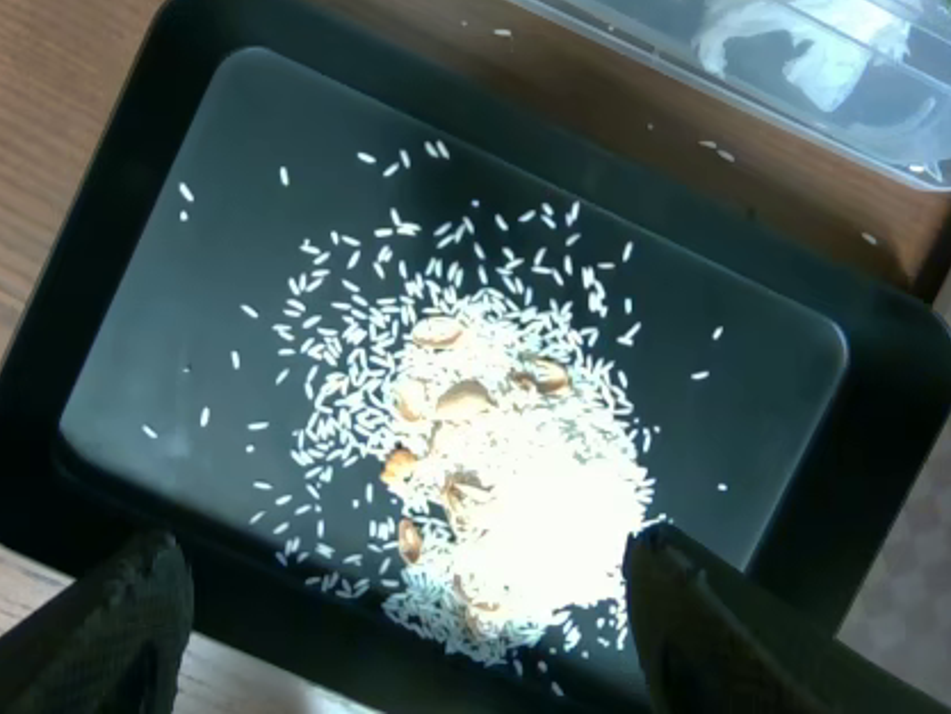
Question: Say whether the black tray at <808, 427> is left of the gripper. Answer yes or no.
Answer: No

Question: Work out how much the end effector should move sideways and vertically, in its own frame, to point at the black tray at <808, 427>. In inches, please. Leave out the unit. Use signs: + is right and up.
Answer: 5.8, -3.4

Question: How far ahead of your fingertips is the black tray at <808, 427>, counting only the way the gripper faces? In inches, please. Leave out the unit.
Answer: 5.9

